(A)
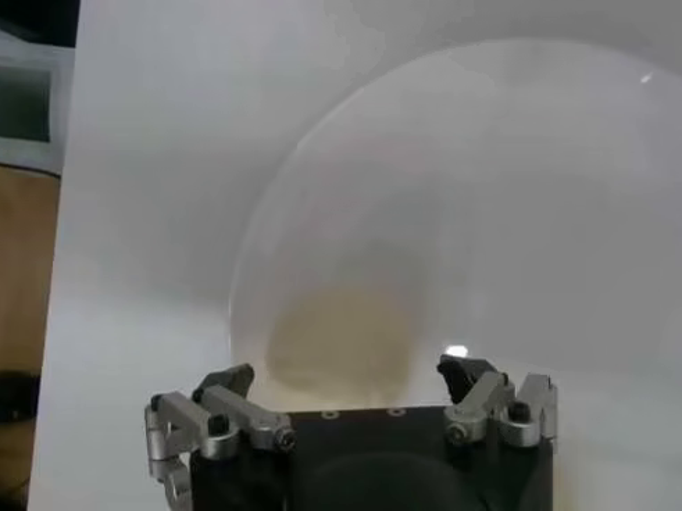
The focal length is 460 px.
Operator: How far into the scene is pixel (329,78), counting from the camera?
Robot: approximately 264 mm
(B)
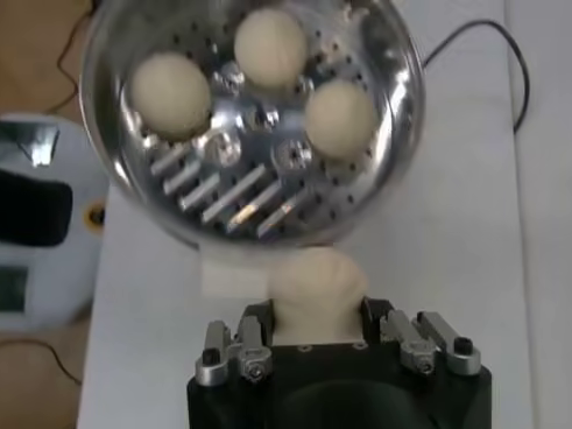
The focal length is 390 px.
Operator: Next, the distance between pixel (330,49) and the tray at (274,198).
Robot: approximately 179 mm
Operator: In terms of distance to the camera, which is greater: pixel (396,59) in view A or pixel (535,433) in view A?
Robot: pixel (396,59) in view A
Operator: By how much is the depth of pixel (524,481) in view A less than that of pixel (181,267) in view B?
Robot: 376 mm
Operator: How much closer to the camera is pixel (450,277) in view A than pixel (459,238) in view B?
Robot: 291 mm
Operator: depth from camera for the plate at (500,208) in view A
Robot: approximately 259 mm
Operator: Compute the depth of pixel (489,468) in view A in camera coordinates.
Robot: approximately 136 mm
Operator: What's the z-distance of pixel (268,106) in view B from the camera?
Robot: approximately 404 mm
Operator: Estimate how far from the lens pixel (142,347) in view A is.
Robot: approximately 261 mm
